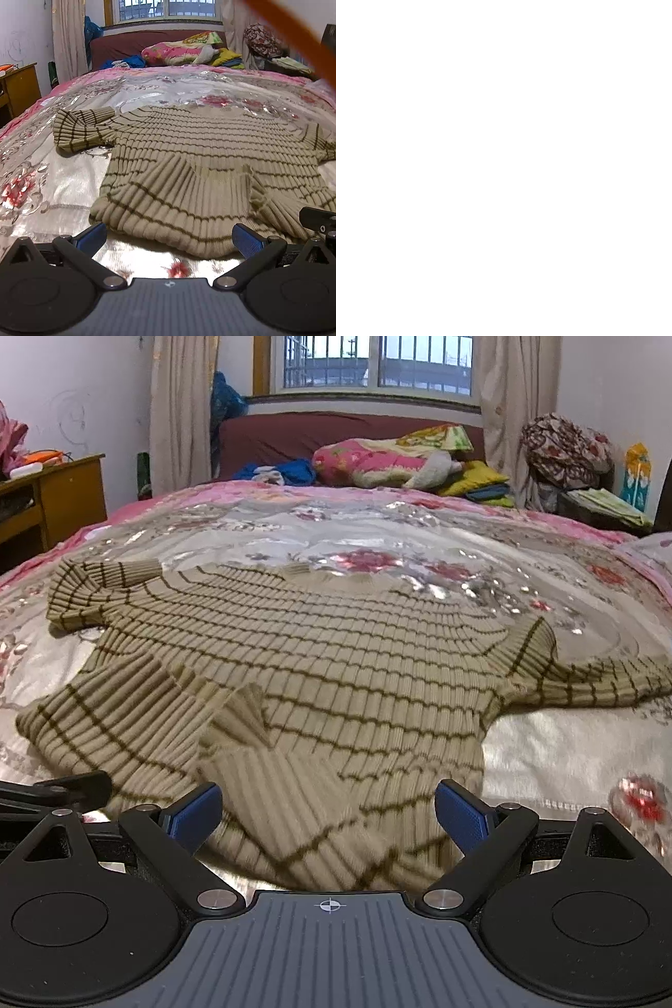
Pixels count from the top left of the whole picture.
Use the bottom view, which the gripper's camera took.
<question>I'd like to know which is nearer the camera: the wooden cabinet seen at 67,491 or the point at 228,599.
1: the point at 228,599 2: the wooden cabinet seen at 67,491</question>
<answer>1</answer>
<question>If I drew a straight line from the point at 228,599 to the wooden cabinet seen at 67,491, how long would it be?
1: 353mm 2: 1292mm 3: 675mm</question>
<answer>2</answer>
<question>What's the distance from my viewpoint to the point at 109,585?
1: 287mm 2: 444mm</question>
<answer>2</answer>
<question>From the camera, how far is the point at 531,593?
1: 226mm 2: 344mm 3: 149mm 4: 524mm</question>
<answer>4</answer>
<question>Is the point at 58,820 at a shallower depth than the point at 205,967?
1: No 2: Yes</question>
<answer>1</answer>
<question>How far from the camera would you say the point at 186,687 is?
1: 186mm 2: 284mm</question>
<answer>2</answer>
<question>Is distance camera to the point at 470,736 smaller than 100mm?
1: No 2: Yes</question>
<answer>1</answer>
